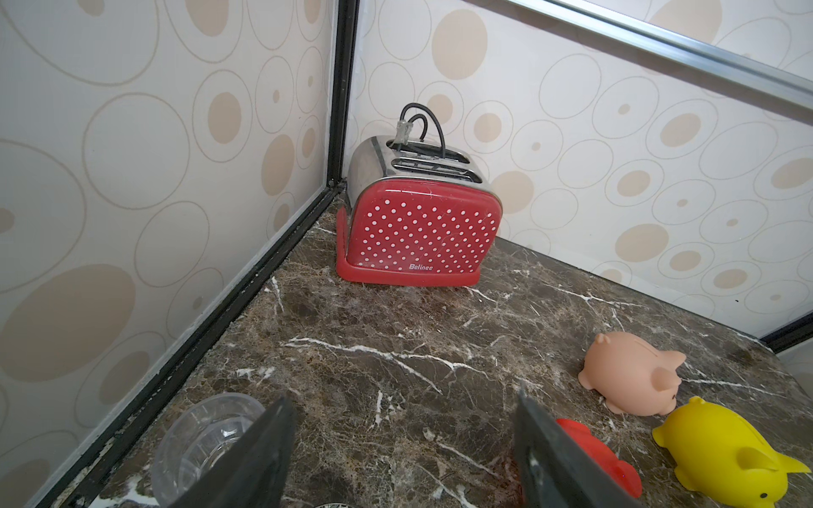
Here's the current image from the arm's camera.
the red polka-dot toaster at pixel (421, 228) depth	44 cm.
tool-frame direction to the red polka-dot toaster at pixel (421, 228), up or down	Down.
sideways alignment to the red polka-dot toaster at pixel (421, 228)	3 cm right.
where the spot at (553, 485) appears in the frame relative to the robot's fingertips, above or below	Below.
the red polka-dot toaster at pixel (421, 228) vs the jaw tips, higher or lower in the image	Higher.
